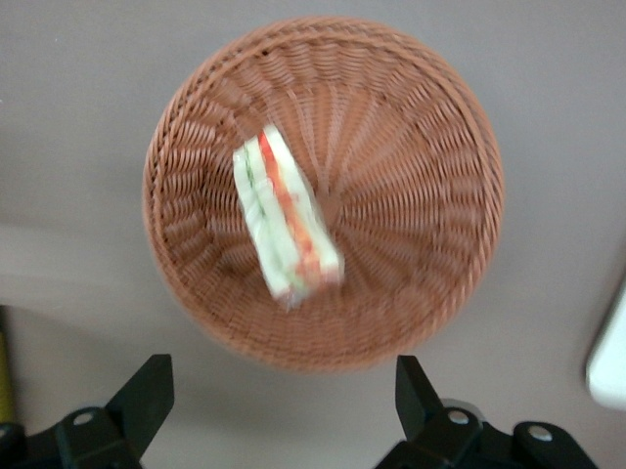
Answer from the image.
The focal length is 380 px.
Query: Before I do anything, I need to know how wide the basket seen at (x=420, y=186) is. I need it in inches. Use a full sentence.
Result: The basket seen at (x=420, y=186) has a width of 11.4 inches.
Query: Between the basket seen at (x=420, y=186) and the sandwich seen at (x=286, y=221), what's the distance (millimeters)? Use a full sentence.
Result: The direct distance between the basket seen at (x=420, y=186) and the sandwich seen at (x=286, y=221) works out to 142 millimeters.
